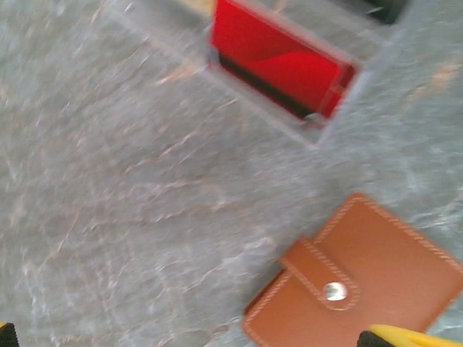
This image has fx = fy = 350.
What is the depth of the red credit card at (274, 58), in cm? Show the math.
True span ≈ 9.0 cm
Opposite edges: (214, 22), (341, 99)
Apparent span = sqrt((341 - 214)^2 + (99 - 22)^2) = 149 px
Depth = focal length * true span / apparent span = 350 * 9.0 / 149 = 21.1 cm
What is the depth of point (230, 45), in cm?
21.7
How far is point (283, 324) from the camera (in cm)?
19.5
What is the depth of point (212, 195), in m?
0.234
